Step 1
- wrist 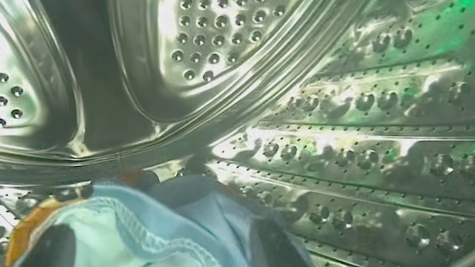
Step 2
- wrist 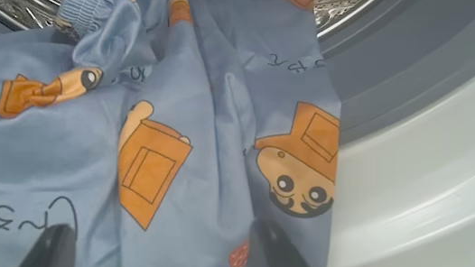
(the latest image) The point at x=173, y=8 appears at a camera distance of 228 mm.
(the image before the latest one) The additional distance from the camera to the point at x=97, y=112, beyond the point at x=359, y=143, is 51 mm.
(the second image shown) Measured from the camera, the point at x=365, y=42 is 250 mm away.
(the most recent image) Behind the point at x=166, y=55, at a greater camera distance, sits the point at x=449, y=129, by 32 mm.
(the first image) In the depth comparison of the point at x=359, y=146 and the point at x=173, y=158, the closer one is the point at x=359, y=146.
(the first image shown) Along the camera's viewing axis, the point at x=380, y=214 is 283 mm out.
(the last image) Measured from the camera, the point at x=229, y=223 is 166 mm away.
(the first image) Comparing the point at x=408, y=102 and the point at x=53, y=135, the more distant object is the point at x=53, y=135.
